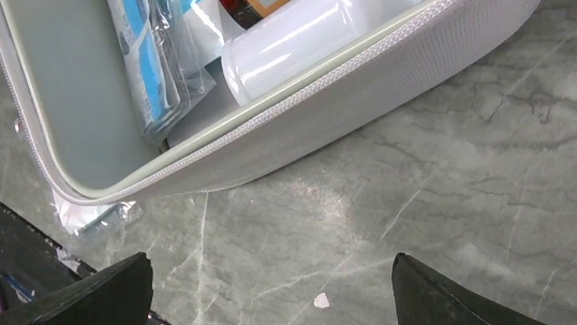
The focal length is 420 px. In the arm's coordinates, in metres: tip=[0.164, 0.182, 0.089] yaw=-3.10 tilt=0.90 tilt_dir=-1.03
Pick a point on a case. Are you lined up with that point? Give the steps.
Case: at (48, 18)
Going straight down, the gripper lands at: (357, 230)
Error right in the image ≈ -0.148 m
Error up in the image ≈ 0.110 m
Image right, in the arm's axes = (cos(yaw), sin(yaw)) = (cos(-3.10), sin(-3.10)) = (-0.999, -0.042)
Image up, in the arm's axes = (-sin(yaw), cos(yaw)) = (0.042, -0.999)
Move = error right × image right + error up × image up = -0.148 × (-0.999, -0.042) + 0.110 × (0.042, -0.999) = (0.152, -0.104) m
Target = tip + move = (0.164, 0.182) + (0.152, -0.104) = (0.316, 0.078) m
Distance to move = √(0.152² + (-0.104)²) = 0.184 m
Lined up (within 0.02 m)? 0.184 ≥ 0.02, so no
